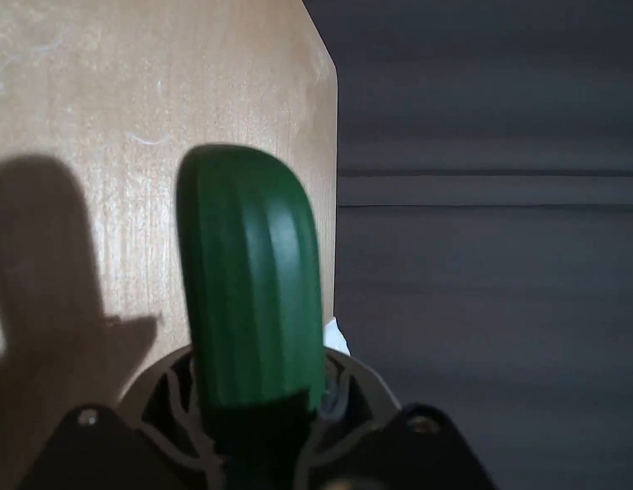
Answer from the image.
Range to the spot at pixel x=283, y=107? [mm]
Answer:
248 millimetres
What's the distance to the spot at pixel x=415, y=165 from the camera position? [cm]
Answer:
96.4 centimetres
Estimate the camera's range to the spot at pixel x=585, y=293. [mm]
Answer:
913 millimetres
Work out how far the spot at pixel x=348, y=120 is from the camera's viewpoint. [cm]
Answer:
99.4 centimetres
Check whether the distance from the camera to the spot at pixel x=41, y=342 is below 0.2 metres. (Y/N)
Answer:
Y
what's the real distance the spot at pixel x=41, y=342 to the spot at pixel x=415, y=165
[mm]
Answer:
954 millimetres
